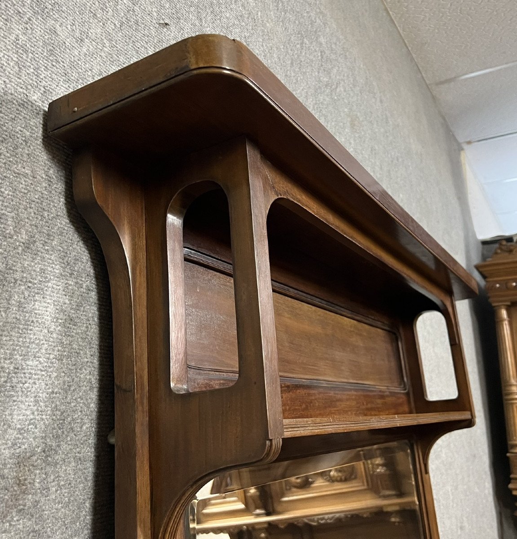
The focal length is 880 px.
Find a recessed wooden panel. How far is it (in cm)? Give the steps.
Position in the image: (295, 337)
Edge pixels: (186, 310), (400, 366)
Span in the image = sqrt((400 - 186)**2 + (366 - 310)**2) = 221 px
Actual span ~ 38.0 cm
Distance from the camera = focal length * actual span / span in the image = 880 * 38.0 / 221 = 151.3 cm
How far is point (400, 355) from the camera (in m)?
2.039
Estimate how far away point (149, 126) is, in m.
1.085
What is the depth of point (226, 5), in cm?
153.5
